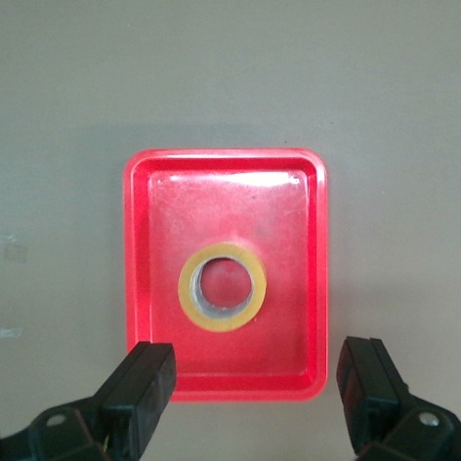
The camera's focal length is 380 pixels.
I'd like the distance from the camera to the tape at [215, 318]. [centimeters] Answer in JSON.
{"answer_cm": 48.0}
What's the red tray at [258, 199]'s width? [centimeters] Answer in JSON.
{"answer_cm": 26.4}
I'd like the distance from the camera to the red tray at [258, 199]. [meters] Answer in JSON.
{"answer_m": 0.520}
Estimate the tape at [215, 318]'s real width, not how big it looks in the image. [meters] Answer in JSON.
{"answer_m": 0.111}
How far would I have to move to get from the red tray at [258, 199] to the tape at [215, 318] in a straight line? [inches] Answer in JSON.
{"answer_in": 6.6}
